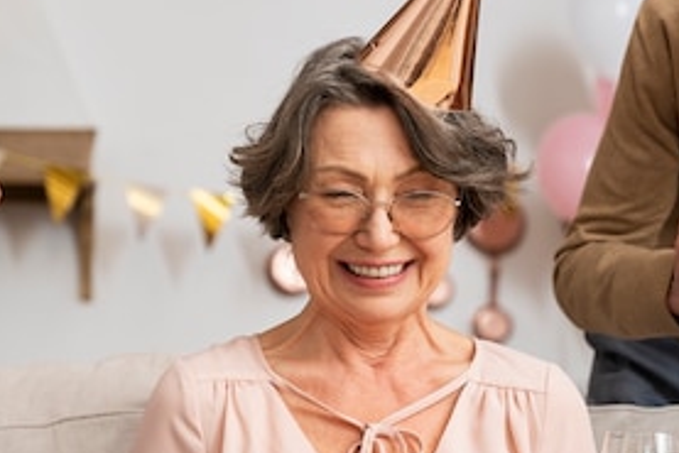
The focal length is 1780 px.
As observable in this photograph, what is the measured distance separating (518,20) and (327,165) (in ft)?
13.5

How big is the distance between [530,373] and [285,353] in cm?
31

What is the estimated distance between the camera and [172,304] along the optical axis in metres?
6.12

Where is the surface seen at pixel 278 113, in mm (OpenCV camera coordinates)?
(-78, -143, 2282)

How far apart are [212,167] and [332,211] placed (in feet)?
12.9

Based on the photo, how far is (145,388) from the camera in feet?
8.66

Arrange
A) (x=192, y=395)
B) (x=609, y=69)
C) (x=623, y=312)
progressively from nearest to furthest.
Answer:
1. (x=192, y=395)
2. (x=623, y=312)
3. (x=609, y=69)

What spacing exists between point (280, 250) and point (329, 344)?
3.74 meters

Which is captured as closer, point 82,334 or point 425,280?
point 425,280

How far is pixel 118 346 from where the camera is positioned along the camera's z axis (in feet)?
20.1

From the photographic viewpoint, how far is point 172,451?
2187mm

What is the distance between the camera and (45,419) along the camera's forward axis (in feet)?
8.49

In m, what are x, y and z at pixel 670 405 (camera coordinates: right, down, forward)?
(0.55, 0.30, 2.94)

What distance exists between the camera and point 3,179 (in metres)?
5.83

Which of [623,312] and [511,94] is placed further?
[511,94]

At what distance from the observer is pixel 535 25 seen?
6237 mm

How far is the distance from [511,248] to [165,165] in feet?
4.01

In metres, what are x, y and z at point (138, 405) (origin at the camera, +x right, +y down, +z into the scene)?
(-0.29, 0.26, 2.61)

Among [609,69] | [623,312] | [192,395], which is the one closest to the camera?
[192,395]

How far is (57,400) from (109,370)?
0.10 metres

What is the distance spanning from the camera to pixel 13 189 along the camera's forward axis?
19.5 feet

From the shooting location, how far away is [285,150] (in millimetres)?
2246

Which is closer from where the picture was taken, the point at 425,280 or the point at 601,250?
the point at 425,280
